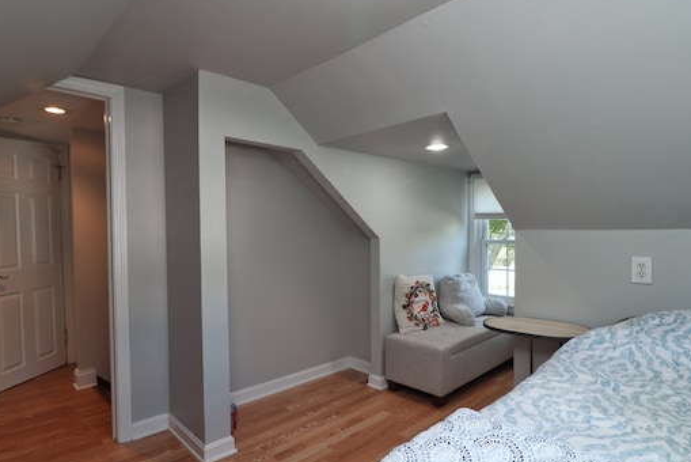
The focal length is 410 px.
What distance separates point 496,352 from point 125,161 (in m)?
3.09

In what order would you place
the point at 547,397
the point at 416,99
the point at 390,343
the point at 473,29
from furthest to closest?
1. the point at 390,343
2. the point at 416,99
3. the point at 473,29
4. the point at 547,397

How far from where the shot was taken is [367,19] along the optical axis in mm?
1745

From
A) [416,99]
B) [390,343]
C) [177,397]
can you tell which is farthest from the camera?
[390,343]

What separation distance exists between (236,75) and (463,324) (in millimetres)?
2545

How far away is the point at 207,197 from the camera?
88.3 inches

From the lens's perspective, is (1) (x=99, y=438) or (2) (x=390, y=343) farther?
(2) (x=390, y=343)

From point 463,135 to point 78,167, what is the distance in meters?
2.94

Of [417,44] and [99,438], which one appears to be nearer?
[417,44]

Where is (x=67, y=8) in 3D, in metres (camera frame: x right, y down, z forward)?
(-0.85, -0.67, 1.27)

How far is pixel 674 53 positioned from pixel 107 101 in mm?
2688

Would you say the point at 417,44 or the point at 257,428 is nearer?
the point at 417,44

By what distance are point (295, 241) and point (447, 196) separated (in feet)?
5.23

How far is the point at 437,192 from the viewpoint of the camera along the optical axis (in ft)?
12.6

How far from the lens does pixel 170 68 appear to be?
2203mm

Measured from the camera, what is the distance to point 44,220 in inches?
140

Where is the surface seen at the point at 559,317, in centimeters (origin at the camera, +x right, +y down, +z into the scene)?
(123, 50, 234)

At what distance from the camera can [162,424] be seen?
8.39 feet

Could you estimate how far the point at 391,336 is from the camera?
317 centimetres

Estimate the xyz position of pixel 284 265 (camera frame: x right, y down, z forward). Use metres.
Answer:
(-0.49, 0.28, 3.25)

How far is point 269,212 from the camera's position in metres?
3.14

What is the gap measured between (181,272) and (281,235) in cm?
96

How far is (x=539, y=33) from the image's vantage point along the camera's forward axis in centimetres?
155
